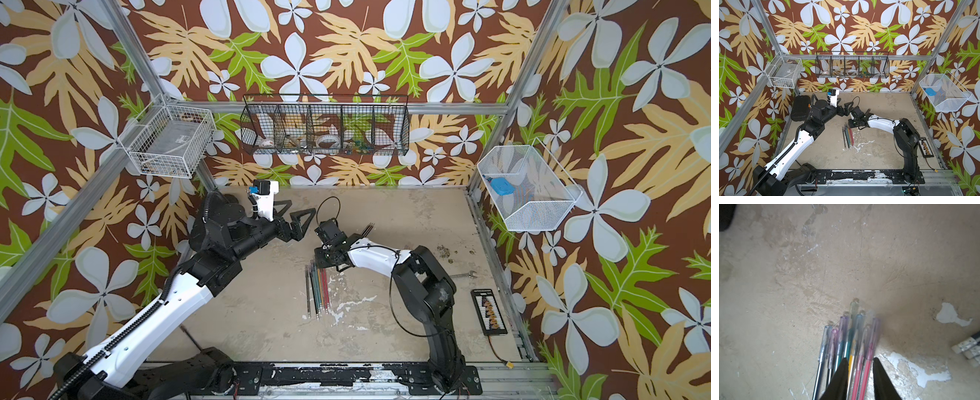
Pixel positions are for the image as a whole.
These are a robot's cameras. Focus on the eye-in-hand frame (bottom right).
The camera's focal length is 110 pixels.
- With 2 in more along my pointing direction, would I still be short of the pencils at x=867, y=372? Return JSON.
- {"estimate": false}
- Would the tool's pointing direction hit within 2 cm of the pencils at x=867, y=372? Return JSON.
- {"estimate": false}
